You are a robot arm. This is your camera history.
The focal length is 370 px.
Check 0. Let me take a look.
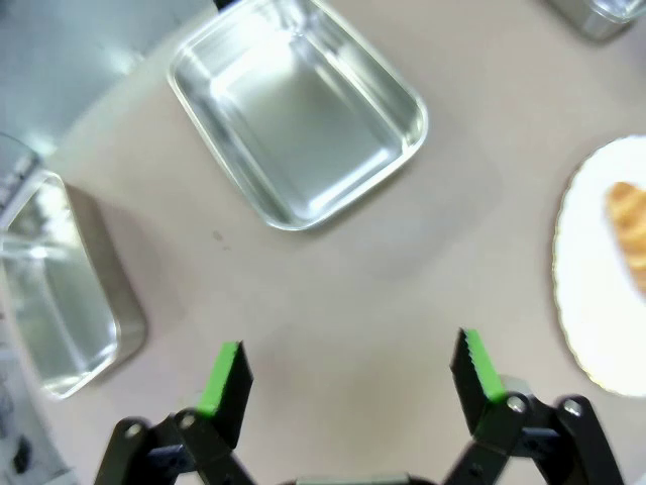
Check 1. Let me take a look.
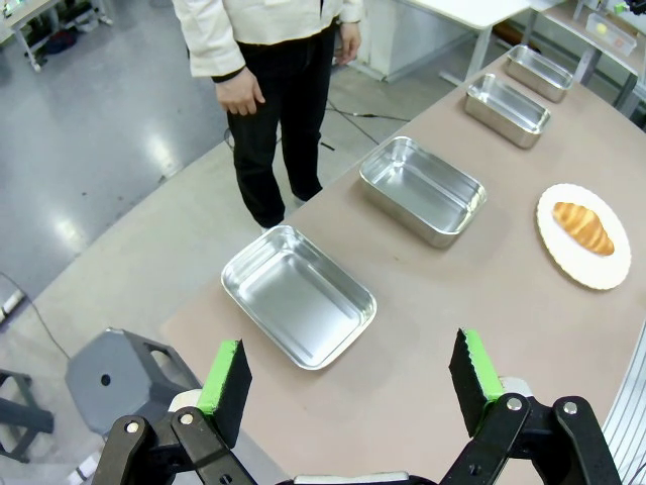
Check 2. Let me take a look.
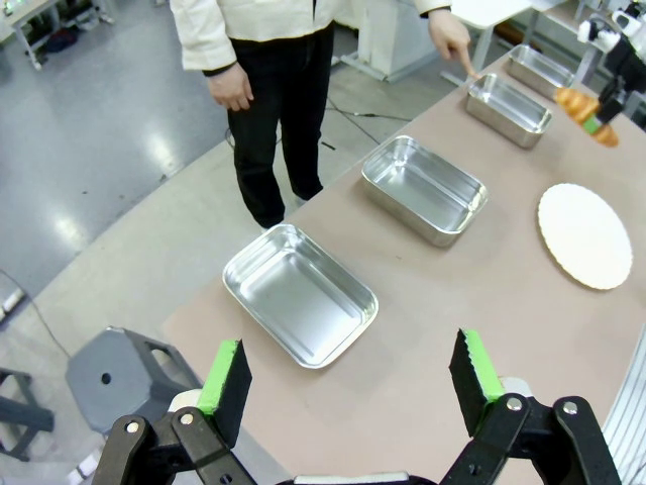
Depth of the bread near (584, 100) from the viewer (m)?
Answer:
0.470
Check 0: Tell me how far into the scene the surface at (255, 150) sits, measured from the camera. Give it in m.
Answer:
0.288
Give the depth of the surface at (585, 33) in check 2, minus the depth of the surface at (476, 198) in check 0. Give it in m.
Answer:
0.125
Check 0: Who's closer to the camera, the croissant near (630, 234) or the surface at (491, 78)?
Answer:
croissant near (630, 234)
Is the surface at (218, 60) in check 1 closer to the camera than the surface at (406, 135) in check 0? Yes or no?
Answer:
no
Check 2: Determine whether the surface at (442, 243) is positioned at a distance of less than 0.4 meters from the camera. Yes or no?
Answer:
no
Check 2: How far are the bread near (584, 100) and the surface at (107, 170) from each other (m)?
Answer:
2.208
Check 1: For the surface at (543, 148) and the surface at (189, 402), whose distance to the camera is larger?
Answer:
surface at (543, 148)
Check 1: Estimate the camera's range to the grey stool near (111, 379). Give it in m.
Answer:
0.858
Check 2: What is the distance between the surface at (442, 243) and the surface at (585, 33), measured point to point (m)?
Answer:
0.419
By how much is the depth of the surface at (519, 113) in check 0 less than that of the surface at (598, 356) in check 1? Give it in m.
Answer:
0.189
